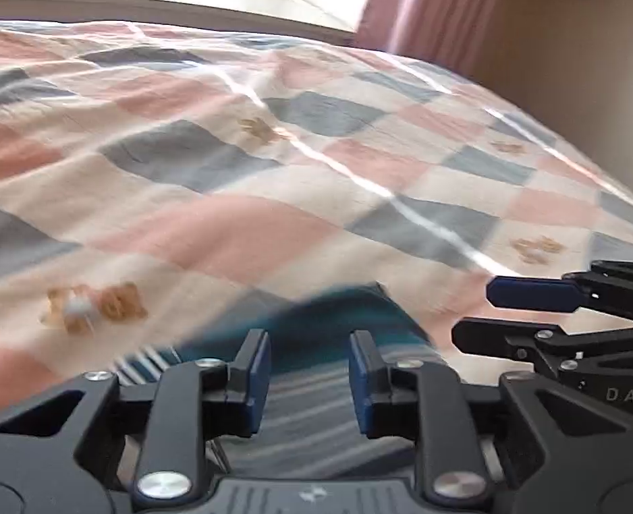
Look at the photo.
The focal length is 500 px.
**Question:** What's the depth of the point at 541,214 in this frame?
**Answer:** 63.4 centimetres

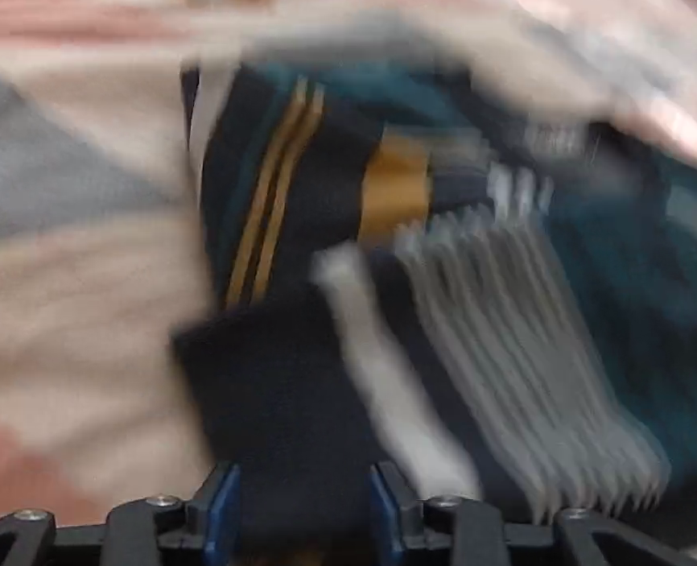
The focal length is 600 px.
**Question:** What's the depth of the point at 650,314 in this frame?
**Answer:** 24.2 centimetres

